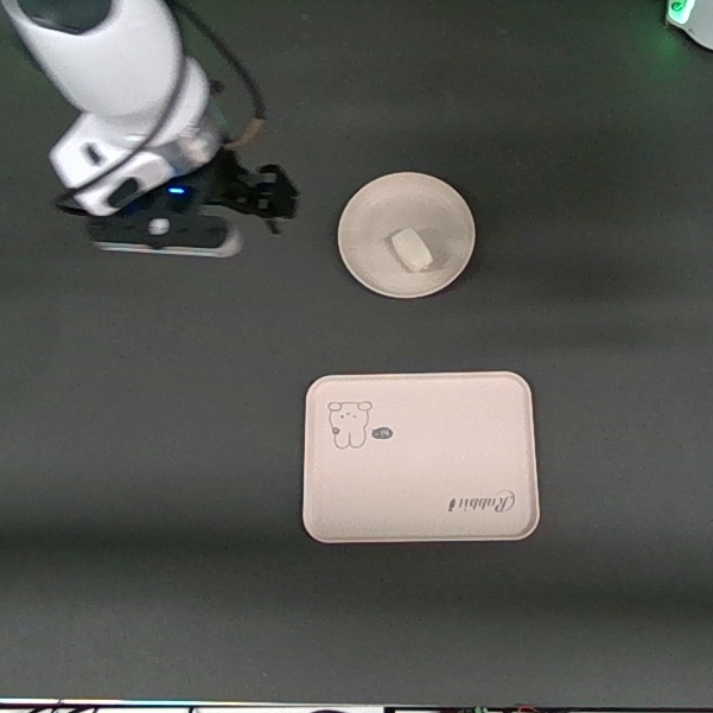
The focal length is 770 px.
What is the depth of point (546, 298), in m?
1.099
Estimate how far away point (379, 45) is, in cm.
125.1
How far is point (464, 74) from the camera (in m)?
1.227
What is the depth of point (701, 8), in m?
1.189
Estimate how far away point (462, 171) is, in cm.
117.3
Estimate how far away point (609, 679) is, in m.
0.927
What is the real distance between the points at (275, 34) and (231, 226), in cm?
34.2
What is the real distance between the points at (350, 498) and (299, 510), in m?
0.068
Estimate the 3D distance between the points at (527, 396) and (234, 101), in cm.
65.2
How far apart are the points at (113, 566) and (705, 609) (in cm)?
74.5
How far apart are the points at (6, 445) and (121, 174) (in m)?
0.659
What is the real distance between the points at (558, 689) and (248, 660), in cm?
37.7
